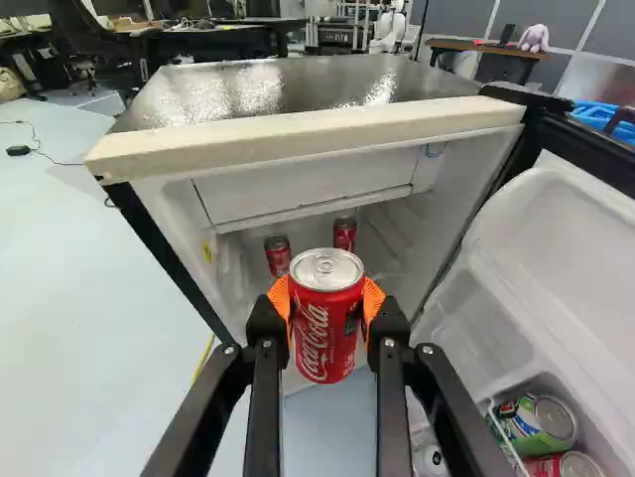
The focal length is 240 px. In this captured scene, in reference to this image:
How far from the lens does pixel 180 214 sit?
0.254 m

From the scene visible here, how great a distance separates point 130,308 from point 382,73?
119.8 cm

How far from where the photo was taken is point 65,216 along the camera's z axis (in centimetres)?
137.2

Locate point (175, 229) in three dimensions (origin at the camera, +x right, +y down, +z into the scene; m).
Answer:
(-0.157, -0.019, 0.244)

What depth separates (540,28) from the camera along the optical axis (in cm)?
194.1

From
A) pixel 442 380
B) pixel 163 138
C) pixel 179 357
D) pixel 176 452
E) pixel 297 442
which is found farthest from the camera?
pixel 179 357

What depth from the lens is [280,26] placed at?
5.451 feet

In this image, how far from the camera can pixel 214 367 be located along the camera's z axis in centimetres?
11.4

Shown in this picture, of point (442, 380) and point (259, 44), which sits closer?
point (442, 380)

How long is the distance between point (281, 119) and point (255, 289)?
0.444m

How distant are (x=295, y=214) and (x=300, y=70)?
0.243 m

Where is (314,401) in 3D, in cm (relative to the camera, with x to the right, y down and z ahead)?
(-4.2, 48.9, 74.8)

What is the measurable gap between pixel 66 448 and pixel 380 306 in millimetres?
1078

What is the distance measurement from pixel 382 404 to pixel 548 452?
1.163ft

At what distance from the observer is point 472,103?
0.888 ft

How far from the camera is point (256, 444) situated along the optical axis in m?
0.083

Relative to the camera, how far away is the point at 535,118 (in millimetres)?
269

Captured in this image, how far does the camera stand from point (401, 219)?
561mm

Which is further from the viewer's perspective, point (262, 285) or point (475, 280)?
point (262, 285)

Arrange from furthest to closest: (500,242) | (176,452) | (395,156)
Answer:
(395,156) → (500,242) → (176,452)

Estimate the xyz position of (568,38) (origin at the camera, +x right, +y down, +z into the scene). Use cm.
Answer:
(237.4, -206.1, 219.6)

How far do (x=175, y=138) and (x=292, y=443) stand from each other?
809 millimetres

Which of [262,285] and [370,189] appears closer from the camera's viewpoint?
[370,189]
